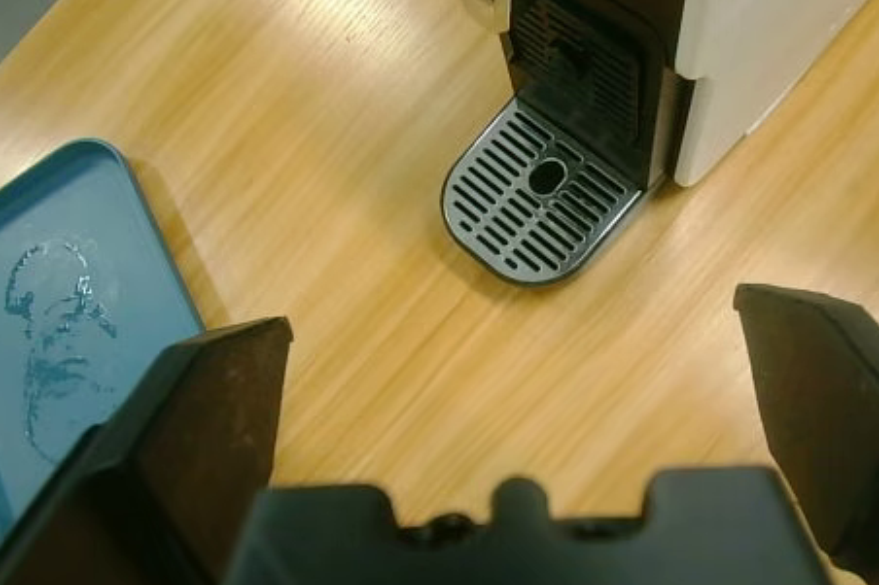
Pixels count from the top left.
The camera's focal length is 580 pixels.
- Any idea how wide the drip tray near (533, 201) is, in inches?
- 3.2 inches or so.
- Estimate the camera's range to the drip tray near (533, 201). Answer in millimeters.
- Approximately 279 millimeters.
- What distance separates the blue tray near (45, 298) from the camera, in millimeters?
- That's 342 millimeters.
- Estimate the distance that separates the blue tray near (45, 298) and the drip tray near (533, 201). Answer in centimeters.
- Roughly 29.9 centimeters.
